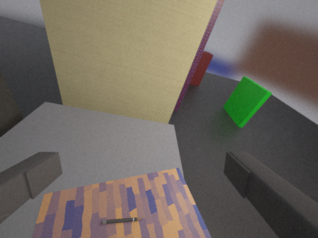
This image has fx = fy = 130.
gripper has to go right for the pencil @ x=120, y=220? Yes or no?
No

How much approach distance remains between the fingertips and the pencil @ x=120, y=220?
158 millimeters

